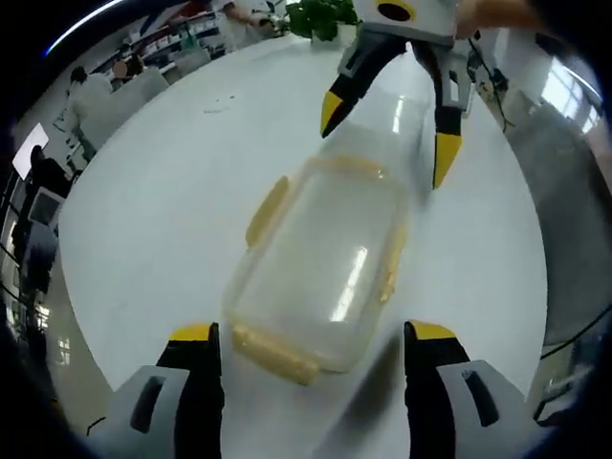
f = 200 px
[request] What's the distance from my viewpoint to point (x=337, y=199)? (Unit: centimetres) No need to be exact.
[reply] 18 cm
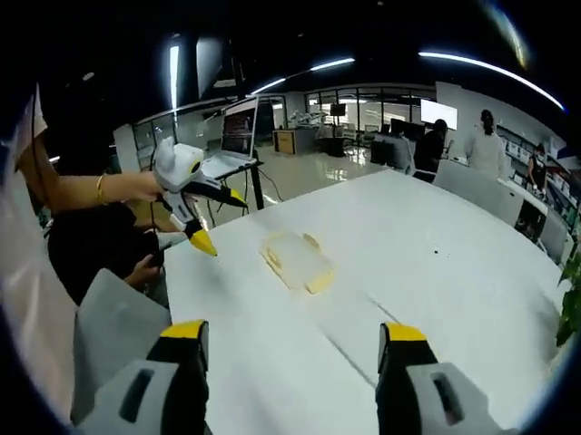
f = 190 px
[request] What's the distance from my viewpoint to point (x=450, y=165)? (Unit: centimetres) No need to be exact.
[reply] 70 cm
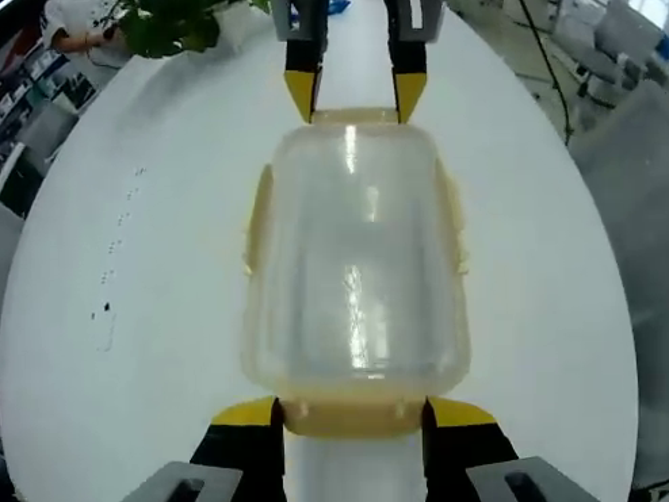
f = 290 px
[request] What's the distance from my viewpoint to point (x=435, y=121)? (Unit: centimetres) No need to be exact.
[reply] 30 cm
